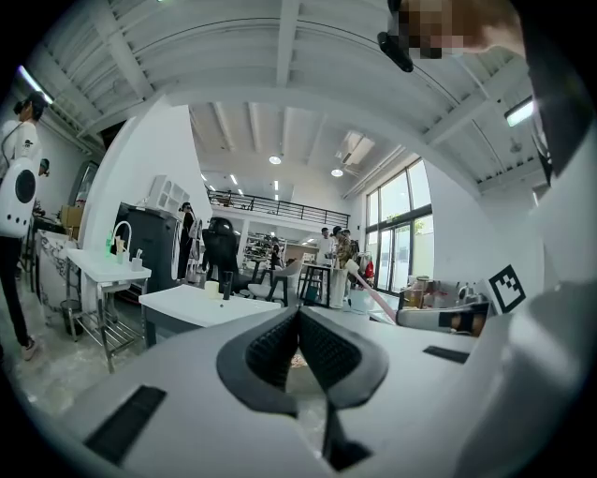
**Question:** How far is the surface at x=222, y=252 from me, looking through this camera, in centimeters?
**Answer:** 129.7 cm.

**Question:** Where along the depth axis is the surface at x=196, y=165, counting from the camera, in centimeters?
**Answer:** 289.8 cm.

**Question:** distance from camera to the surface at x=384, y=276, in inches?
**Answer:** 180.7 in.

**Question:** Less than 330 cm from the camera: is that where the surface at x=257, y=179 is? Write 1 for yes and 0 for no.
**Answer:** 0

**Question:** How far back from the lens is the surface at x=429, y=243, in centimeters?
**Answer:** 300.0 cm.

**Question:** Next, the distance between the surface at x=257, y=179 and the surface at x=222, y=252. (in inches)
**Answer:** 249.0 in.

